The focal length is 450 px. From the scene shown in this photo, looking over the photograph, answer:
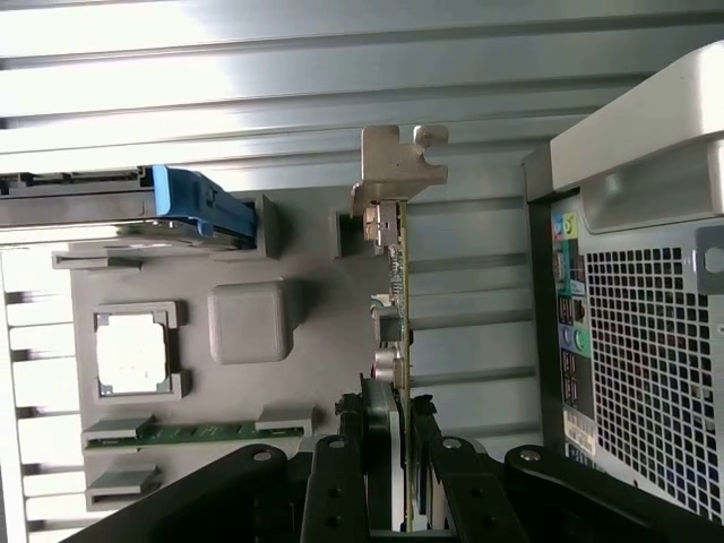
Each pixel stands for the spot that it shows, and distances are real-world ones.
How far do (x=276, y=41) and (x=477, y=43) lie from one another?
139 millimetres

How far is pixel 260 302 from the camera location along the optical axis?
6.35 inches

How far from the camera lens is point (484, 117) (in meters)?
0.307

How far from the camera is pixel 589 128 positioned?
21.1 cm

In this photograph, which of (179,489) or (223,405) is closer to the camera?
(179,489)

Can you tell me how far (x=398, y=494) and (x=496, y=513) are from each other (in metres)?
0.057

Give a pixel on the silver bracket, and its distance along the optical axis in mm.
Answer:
(397, 169), 130 mm

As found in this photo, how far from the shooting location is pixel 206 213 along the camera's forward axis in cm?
17.0

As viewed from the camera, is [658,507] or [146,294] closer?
[658,507]

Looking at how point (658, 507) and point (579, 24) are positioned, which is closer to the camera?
point (658, 507)

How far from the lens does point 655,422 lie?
7.97 inches

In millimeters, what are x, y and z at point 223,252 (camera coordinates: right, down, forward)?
(-82, -14, 265)

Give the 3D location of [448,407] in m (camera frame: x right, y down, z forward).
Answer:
(0.061, 0.091, 0.310)

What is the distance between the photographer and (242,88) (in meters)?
0.305

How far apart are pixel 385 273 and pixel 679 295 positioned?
0.548 ft

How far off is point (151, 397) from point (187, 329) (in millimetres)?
49

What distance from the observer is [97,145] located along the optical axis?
30.6 cm

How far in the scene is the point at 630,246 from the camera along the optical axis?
0.696 feet
